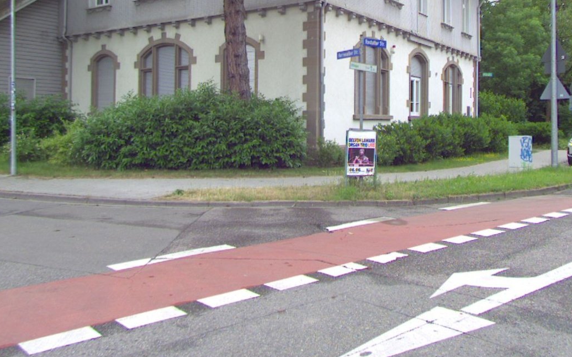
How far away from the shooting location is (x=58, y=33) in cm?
2304

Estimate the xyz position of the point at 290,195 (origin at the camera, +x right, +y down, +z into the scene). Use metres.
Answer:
(0.08, 0.30, 10.22)

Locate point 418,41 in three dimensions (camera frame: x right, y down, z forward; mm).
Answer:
(5517, -5472, 22347)

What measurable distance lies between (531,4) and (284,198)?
3953 cm

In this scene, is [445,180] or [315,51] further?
[315,51]

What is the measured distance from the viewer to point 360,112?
18.7 metres

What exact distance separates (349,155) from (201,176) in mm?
3892

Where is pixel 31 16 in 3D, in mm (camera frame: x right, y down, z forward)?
(-10633, -6467, 22157)

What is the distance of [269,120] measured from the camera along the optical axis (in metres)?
13.9

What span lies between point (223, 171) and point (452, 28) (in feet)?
54.5

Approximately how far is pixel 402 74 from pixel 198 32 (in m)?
8.09

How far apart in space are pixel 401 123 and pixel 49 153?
36.8ft

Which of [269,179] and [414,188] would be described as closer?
[414,188]

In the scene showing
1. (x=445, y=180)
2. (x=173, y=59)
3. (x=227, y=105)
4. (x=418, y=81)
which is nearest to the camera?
(x=445, y=180)

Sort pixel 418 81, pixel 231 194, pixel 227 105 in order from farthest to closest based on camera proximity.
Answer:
pixel 418 81
pixel 227 105
pixel 231 194

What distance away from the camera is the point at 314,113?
1622 centimetres

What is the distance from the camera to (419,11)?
71.9 feet

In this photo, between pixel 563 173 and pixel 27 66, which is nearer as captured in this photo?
pixel 563 173

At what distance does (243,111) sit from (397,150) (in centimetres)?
508

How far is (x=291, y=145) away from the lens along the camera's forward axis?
14.1 metres

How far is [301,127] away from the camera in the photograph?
46.0 ft

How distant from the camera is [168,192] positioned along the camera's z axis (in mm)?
10715

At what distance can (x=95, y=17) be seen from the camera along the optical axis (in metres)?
21.5
